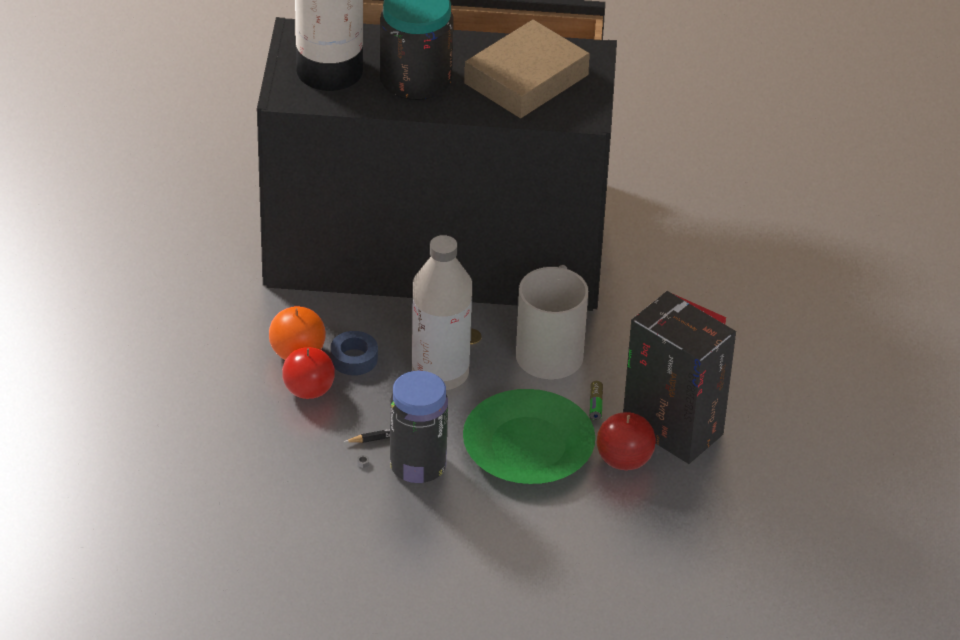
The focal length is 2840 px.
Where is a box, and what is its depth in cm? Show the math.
Pixel: (679, 374)
Opposite edges: (627, 371), (729, 383)
Apparent span = √((729 - 627)² + (383 - 371)²) = 103 px
Physical span ≈ 11.5 cm
Depth = focal length × physical span / apparent span = 2840 × 11.5 / 103 = 317.1 cm
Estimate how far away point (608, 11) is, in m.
3.80
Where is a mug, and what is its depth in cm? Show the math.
Pixel: (551, 322)
Opposite edges: (548, 378), (554, 267)
Apparent span = √((554 - 548)² + (378 - 267)²) = 111 px
Physical span ≈ 12.8 cm
Depth = focal length × physical span / apparent span = 2840 × 12.8 / 111 = 327.5 cm
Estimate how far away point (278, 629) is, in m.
3.00
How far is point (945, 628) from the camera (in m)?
3.02
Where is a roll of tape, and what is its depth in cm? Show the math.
Pixel: (356, 343)
Opposite edges: (330, 353), (377, 353)
Apparent span = 377 - 330 = 47 px
Physical span ≈ 5.4 cm
Depth = focal length × physical span / apparent span = 2840 × 5.4 / 47 = 326.3 cm
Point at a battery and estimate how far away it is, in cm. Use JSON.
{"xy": [596, 400], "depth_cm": 324.0}
